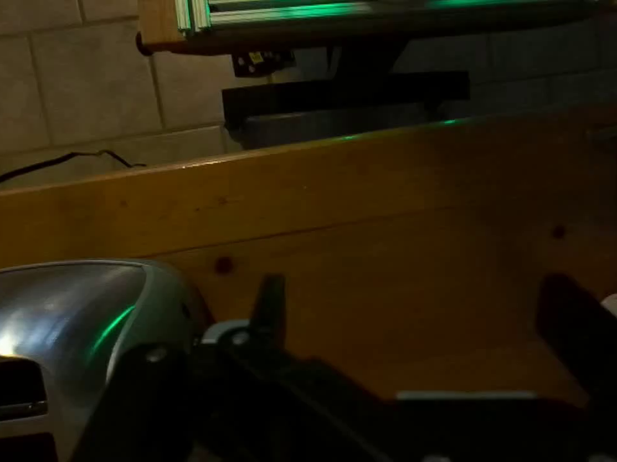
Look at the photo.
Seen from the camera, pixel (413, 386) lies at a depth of 49 centimetres.
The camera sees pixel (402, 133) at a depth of 46 centimetres.
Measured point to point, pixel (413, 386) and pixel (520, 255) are 17 centimetres apart.
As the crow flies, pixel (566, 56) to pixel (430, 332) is 120 centimetres.
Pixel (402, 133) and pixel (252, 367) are 40 centimetres apart.
